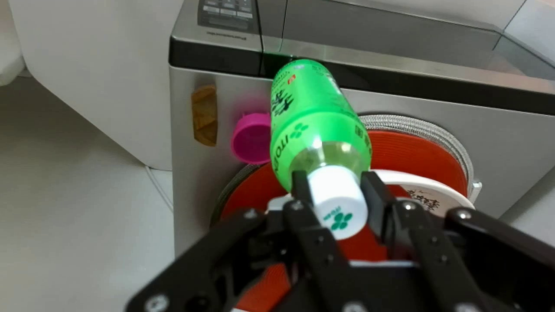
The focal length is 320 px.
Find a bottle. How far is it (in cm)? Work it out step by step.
Pixel: (321, 145)
Edges: (270, 148), (371, 150)
Size in pixels = √((371 − 270)² + (150 − 148)²) = 101 px
Physical size ≈ 6.2 cm
Depth = focal length × physical size / size in pixels = 320 × 6.2 / 101 = 19.6 cm
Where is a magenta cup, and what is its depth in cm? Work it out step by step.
Pixel: (251, 132)
Edges: (250, 163), (251, 113)
Size in pixels = √((251 − 250)² + (163 − 113)²) = 50 px
Physical size ≈ 5.6 cm
Depth = focal length × physical size / size in pixels = 320 × 5.6 / 50 = 35.8 cm
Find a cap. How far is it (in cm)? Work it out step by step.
Pixel: (338, 198)
Edges: (328, 165), (349, 237)
Size in pixels = √((349 − 328)² + (237 − 165)²) = 75 px
Physical size ≈ 3.8 cm
Depth = focal length × physical size / size in pixels = 320 × 3.8 / 75 = 16.2 cm
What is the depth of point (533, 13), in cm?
59.0
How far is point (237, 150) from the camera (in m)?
0.346
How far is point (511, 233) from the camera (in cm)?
10.7
